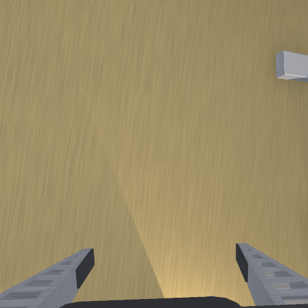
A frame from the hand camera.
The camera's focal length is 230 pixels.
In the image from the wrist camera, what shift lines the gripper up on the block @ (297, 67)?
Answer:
146 mm right; 138 mm up
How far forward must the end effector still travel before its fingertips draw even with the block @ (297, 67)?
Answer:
~166 mm
